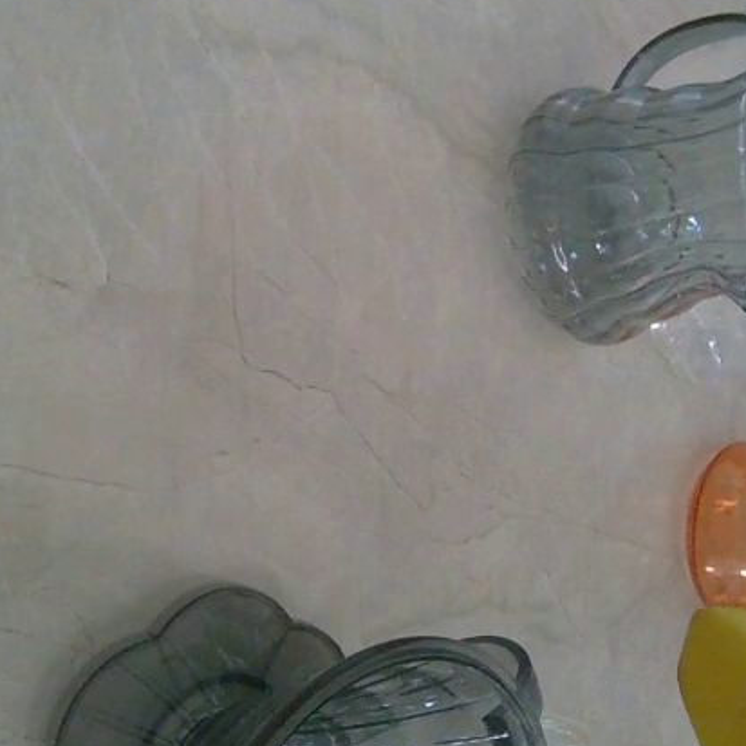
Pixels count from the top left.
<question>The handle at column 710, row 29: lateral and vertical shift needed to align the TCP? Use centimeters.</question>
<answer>16.1 cm to the right, 7.5 cm up</answer>
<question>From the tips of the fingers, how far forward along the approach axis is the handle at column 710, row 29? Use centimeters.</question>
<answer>about 25.5 cm</answer>
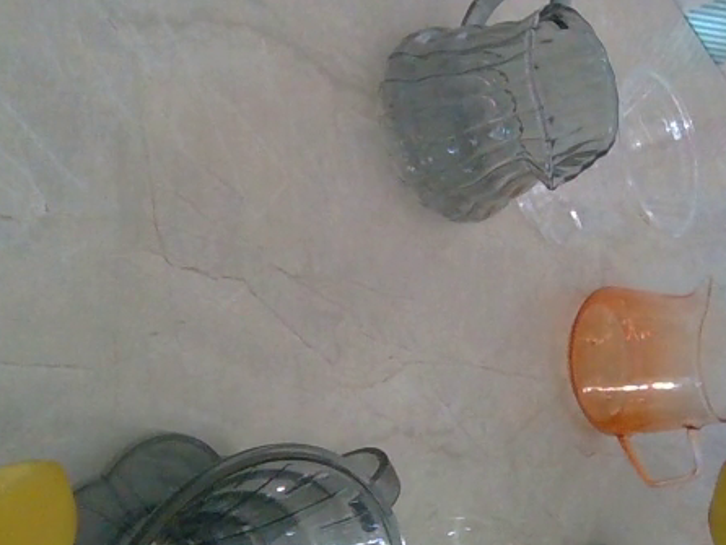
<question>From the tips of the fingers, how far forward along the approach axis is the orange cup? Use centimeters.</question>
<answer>about 26.8 cm</answer>
